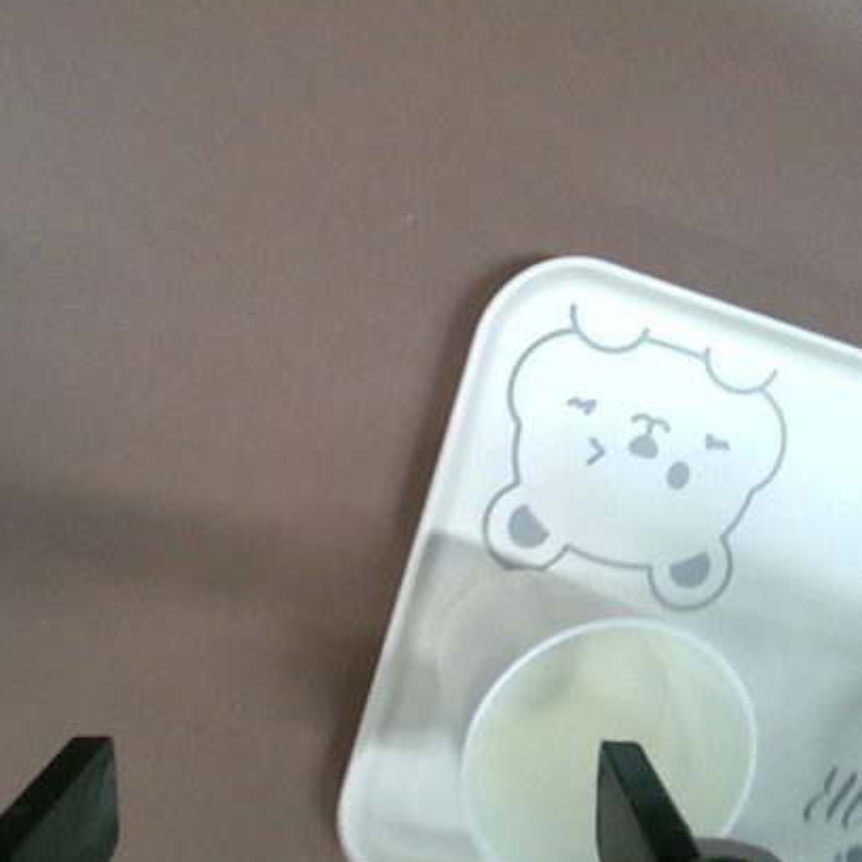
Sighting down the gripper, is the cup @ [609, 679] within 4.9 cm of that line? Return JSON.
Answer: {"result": false}
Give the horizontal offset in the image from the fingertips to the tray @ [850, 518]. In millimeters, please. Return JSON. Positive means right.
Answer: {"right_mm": 168}
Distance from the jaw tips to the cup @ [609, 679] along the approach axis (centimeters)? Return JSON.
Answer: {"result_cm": 11.9}
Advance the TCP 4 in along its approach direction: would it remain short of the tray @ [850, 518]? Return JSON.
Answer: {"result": true}
